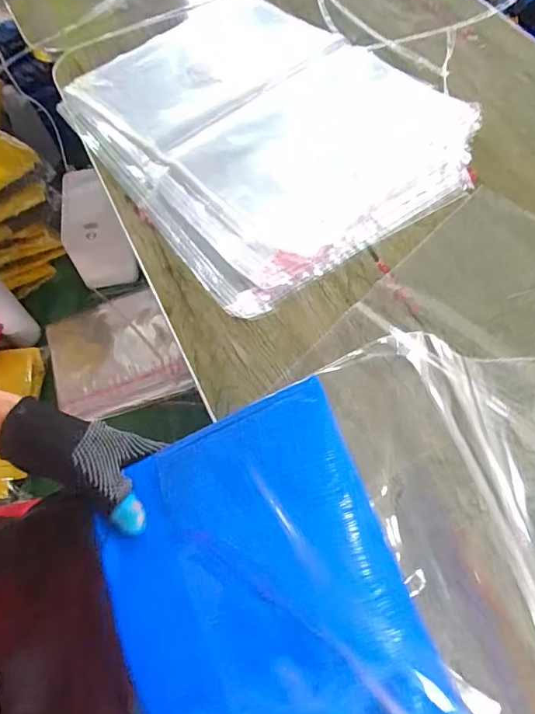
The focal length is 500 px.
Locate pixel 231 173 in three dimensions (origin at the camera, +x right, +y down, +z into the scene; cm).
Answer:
(-4.3, -21.4, 59.2)

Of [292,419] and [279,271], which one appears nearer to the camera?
[292,419]

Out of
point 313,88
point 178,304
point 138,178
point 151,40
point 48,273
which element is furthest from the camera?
point 48,273

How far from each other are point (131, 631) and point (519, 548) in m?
0.282

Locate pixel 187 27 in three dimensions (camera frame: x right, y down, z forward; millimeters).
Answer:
(-116, -473, 737)

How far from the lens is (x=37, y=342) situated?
997mm

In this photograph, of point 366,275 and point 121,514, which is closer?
point 121,514

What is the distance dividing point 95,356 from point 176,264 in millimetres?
521

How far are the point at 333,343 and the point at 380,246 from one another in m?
0.133

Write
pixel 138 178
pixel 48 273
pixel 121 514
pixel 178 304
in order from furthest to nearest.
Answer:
pixel 48 273 > pixel 138 178 > pixel 178 304 > pixel 121 514

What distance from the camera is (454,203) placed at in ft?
1.792

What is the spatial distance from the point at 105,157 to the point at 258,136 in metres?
0.181

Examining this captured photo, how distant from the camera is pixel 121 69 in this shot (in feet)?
2.240

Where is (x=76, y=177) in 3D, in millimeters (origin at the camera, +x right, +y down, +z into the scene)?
(-392, -365, 1031)

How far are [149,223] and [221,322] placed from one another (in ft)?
0.523

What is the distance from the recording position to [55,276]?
1121 mm

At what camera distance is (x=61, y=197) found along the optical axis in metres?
0.999

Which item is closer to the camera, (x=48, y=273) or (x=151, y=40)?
(x=151, y=40)

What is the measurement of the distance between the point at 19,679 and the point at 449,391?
1.205 ft

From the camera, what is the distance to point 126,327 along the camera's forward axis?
1034 millimetres

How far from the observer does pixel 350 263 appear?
20.09 inches

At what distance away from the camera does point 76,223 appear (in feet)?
3.222

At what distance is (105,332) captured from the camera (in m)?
0.979
